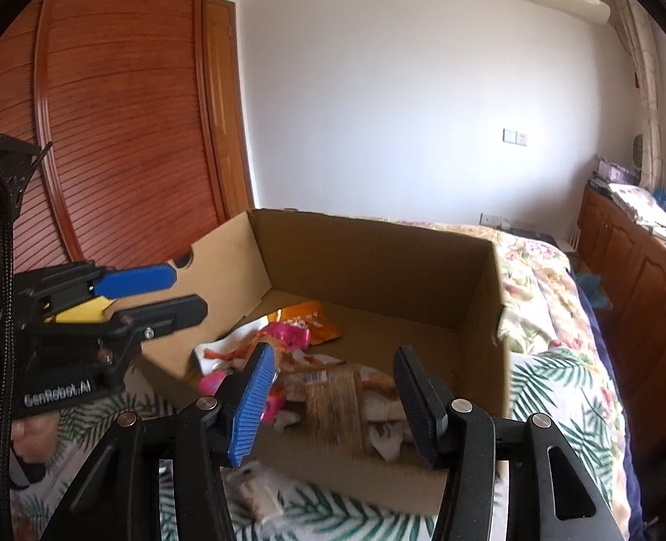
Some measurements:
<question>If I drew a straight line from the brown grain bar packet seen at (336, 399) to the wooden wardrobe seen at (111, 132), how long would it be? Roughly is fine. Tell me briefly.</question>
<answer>Approximately 97 cm.</answer>
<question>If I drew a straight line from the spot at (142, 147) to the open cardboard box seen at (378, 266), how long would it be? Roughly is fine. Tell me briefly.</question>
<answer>Approximately 92 cm.</answer>
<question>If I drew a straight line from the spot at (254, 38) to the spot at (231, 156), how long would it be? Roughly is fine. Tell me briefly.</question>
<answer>Approximately 97 cm.</answer>
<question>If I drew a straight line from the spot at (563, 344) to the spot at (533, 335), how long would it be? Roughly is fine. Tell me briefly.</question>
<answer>Approximately 10 cm.</answer>
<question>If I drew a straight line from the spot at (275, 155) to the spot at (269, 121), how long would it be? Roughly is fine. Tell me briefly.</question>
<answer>Approximately 28 cm.</answer>
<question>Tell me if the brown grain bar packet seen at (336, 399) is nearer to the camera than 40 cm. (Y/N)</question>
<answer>Y.</answer>
